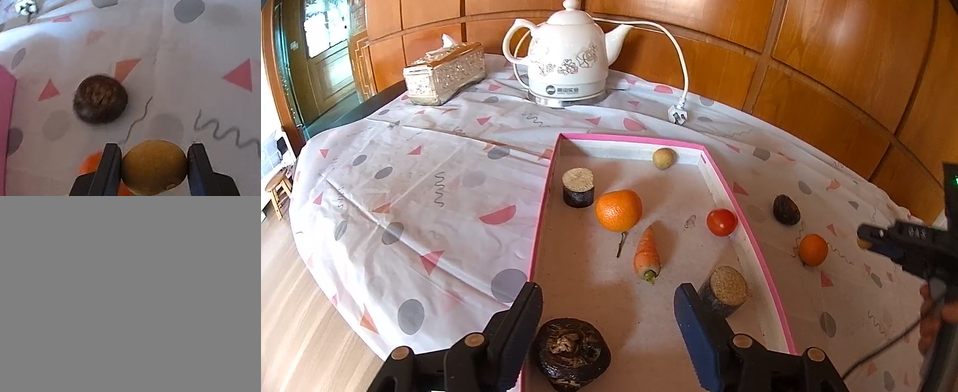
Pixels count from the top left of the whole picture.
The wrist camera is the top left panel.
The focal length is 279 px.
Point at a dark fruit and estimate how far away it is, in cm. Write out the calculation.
Location: (101, 99)
Endpoints: (87, 124), (112, 77)
Size in the image = √((112 − 87)² + (124 − 77)²) = 53 px
Physical size ≈ 4.2 cm
Depth = focal length × physical size ÷ size in the image = 279 × 4.2 ÷ 53 = 22.1 cm
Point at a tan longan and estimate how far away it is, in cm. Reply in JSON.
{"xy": [155, 168], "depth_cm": 10.9}
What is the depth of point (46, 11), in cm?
36.2
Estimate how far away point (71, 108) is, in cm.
24.7
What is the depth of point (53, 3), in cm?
36.7
